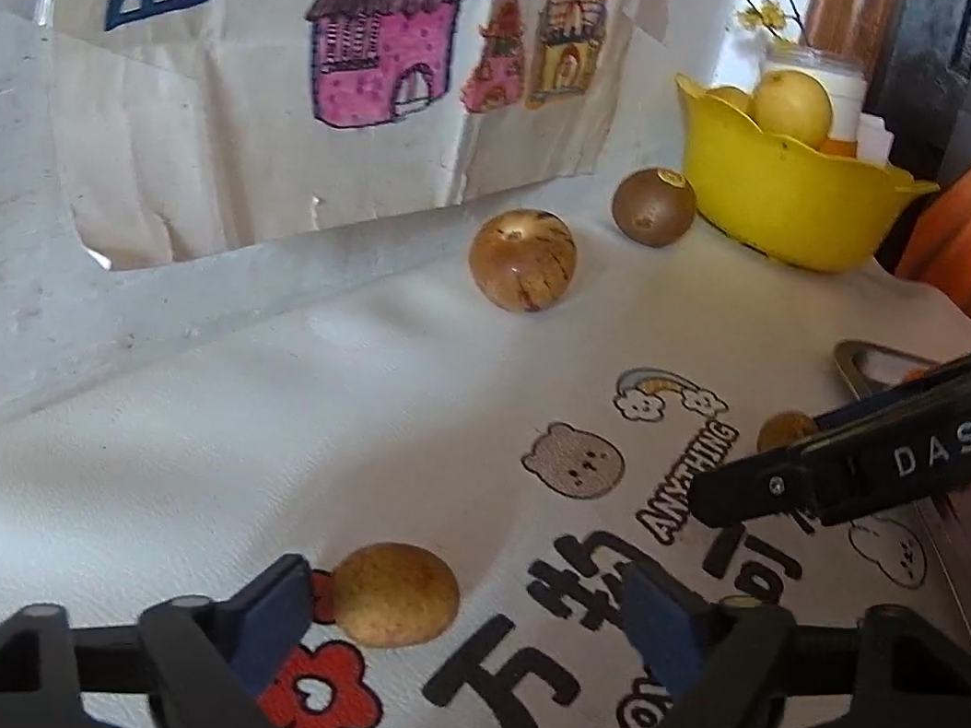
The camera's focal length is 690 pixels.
Q1. From the camera's view, does the white printed cloth located at (184, 466) sit to the right or to the left of the dark brown stickered fruit located at (654, 206)?
A1. Left.

Q2. Taking the white printed cloth located at (184, 466) as the reference point, is the small tan oval fruit located at (396, 592) to the right or to the left in the picture?
A2. Right.

Q3. To get the small tan oval fruit located at (396, 592) over to the dark brown stickered fruit located at (654, 206), would it have to move closer to the camera or farther from the camera?
A3. Farther.

Q4. Hey, the place where the small tan oval fruit located at (396, 592) is: how would the shallow metal tray located at (866, 356) have to move to get there, in the camera's left/right, up/down and forward/back? (in inches)
A4. Left 9.6 inches, then down 2.7 inches, then back 7.7 inches.

Q5. What camera-frame translation would place the round brown-streaked fruit located at (522, 259) exactly where the shallow metal tray located at (866, 356) is (left/right, up/down, forward/back)? (in inches)
A5. Right 8.0 inches, then down 1.4 inches, then forward 2.1 inches.

